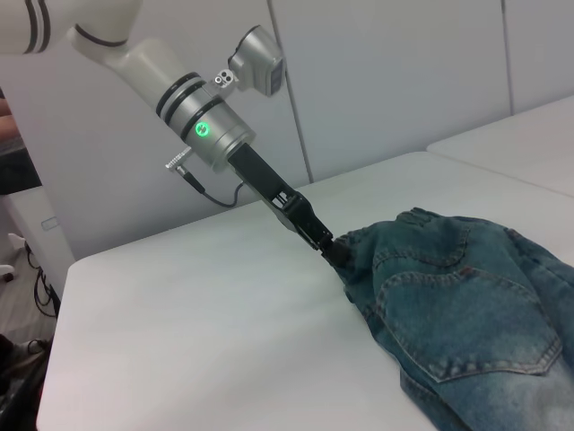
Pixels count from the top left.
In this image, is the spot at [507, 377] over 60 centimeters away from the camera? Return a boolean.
False
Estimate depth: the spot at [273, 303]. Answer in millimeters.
597 millimeters.
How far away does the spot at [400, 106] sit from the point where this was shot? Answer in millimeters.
963 millimeters.
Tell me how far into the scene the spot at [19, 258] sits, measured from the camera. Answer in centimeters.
315.0 centimeters.
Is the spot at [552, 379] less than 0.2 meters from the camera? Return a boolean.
False
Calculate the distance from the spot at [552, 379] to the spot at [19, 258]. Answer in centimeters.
327.8 centimeters.
